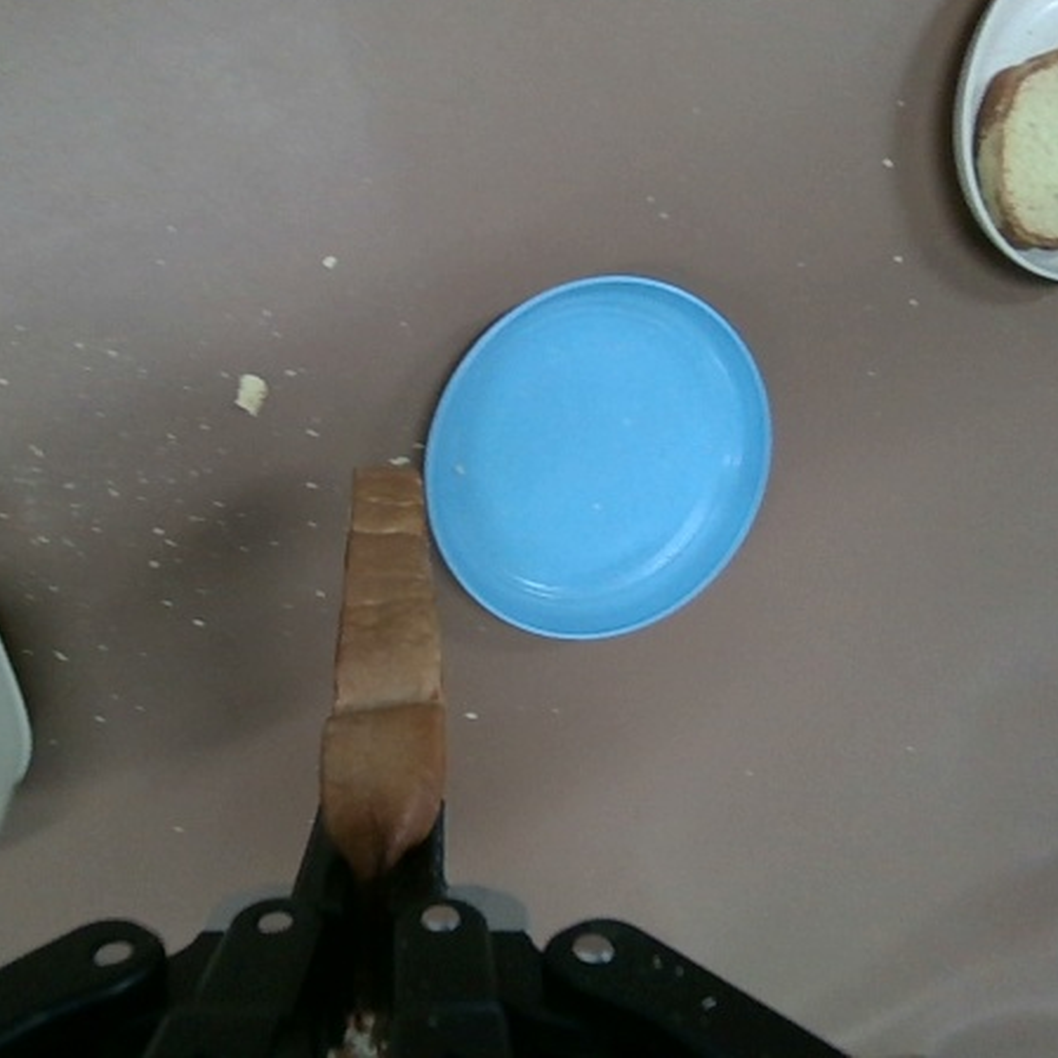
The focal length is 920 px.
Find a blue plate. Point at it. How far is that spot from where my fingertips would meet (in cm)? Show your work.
Where the fingertips would meet: pixel (380, 847), depth ~ 16.4 cm
Blue plate: pixel (599, 434), depth ~ 50.2 cm
Ahead = object depth - fingertip depth = 50.2 - 16.4 = 33.8 cm
Right of the fingertips ~ 9.9 cm
Down from the fingertips ~ -10.0 cm
Straight-line distance = sqrt(ahead**2 + right**2 + down**2) = sqrt(33.8**2 + 9.9**2 + (-10.0)**2) = 36.6 cm
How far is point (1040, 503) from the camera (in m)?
0.600
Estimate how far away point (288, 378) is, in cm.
45.5
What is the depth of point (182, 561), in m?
0.466
